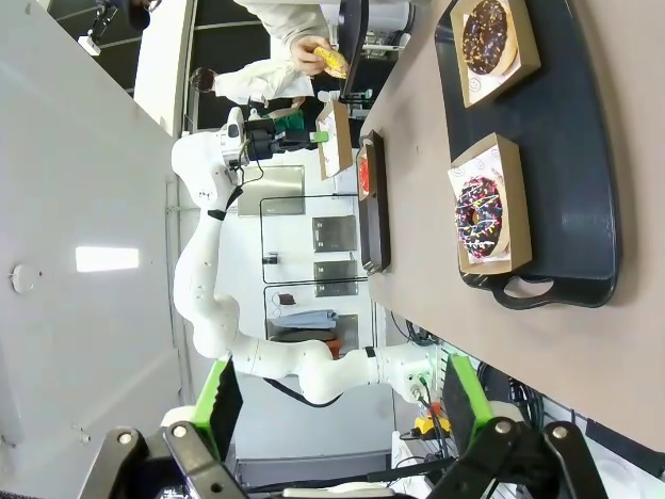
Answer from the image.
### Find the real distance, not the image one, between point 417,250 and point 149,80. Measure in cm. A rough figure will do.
464 centimeters.

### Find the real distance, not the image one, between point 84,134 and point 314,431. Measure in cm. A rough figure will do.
393 centimeters.

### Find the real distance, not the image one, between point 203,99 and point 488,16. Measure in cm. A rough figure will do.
484 centimeters.

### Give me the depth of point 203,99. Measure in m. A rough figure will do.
4.50 meters.

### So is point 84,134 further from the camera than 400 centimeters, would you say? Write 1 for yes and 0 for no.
0

